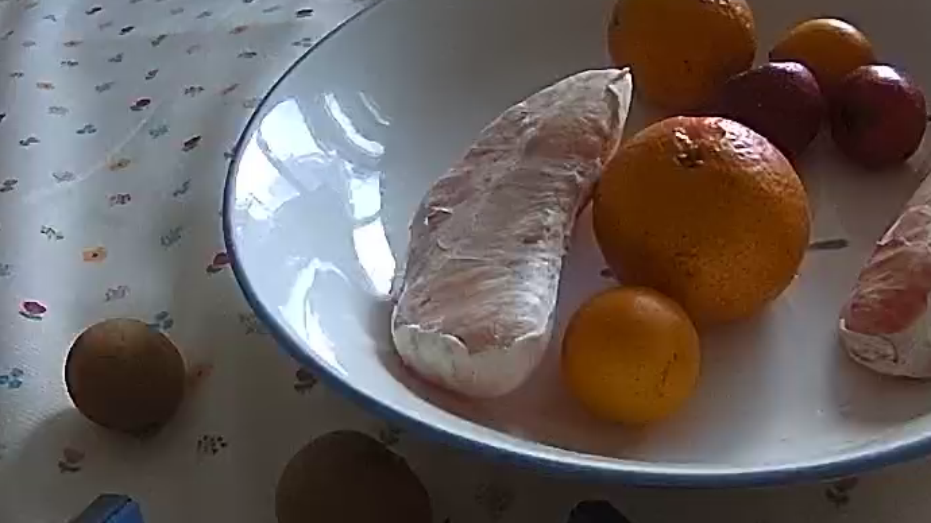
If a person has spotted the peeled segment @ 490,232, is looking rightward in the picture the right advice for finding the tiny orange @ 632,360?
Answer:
yes
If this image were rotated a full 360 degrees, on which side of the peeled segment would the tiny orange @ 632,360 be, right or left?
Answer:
right
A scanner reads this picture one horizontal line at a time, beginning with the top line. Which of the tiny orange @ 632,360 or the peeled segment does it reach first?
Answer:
the peeled segment
